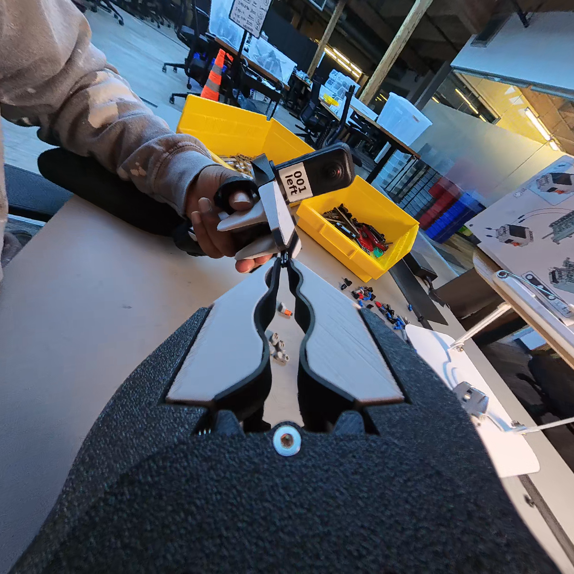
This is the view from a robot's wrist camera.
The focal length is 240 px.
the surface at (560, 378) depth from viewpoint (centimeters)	146
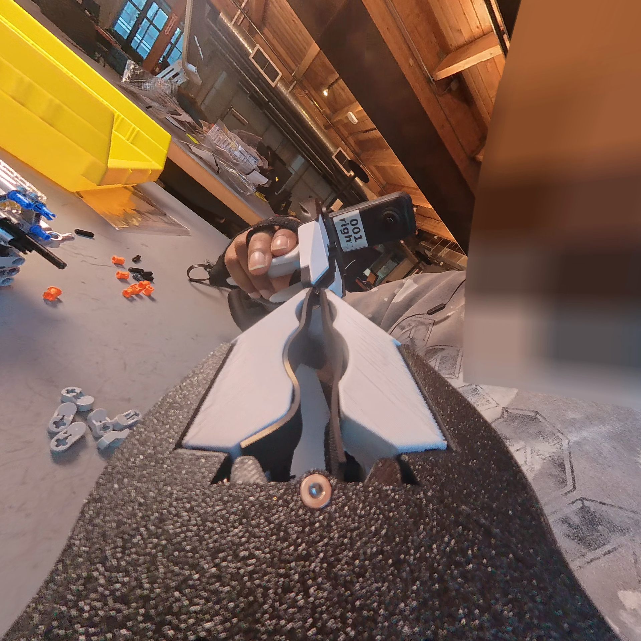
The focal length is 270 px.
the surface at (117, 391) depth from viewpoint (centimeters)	17
